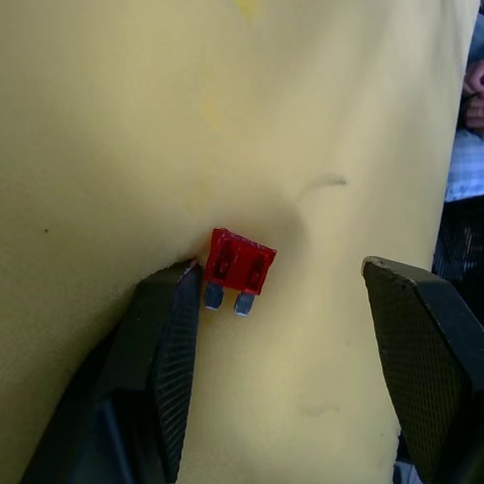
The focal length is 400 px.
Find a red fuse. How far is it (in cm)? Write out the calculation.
Pixel: (238, 264)
Edges: (218, 308), (245, 238)
Span in the image = sqrt((245 - 218)^2 + (308 - 238)^2) = 75 px
Physical span: about 1.8 cm
Depth = focal length * physical span / span in the image = 400 * 1.8 / 75 = 9.6 cm
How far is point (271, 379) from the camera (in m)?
0.110
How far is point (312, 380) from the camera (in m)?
0.124
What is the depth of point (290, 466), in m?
0.115
